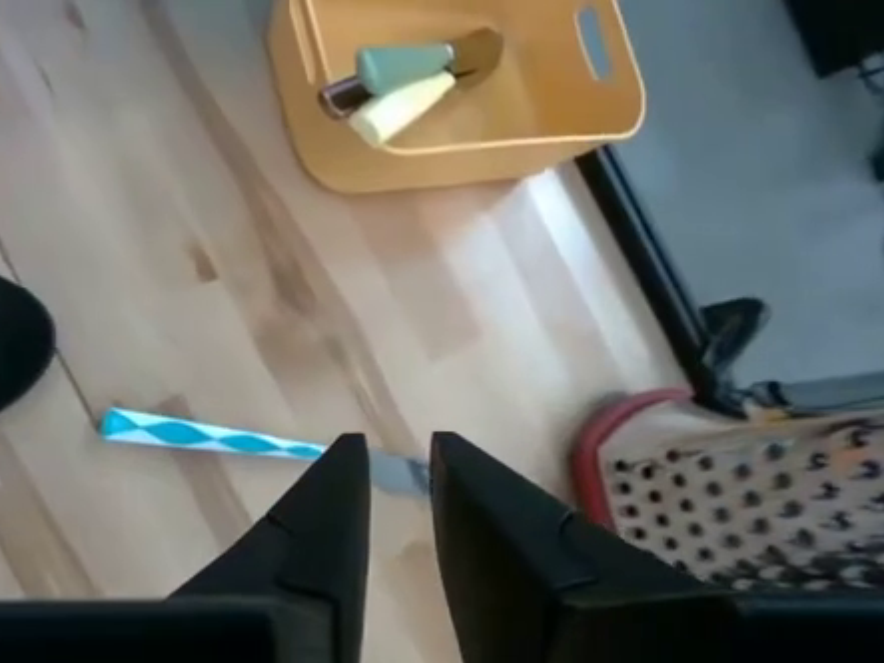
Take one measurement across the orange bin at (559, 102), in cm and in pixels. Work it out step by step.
True size ≈ 20.9 cm
Edge pixels: (280, 96), (643, 96)
Size in pixels = 643 - 280 = 363 px
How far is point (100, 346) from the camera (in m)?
0.30
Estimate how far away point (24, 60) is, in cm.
31.6
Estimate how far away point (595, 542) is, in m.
0.07
